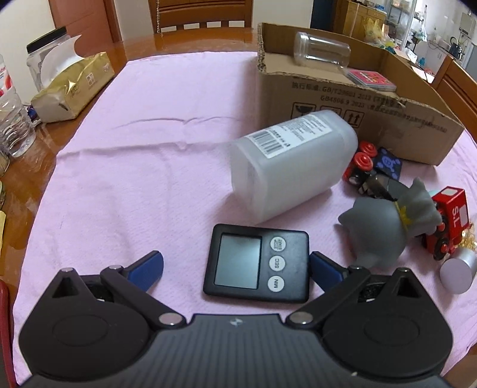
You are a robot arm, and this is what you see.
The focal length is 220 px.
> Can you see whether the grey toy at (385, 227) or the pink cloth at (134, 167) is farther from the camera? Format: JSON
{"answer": "pink cloth"}
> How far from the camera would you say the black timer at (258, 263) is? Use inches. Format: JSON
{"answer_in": 5.6}
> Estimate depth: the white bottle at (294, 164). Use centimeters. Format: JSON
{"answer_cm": 12.5}
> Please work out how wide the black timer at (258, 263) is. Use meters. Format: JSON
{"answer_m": 0.067}
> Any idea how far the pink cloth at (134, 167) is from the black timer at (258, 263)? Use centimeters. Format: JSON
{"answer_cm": 14.2}
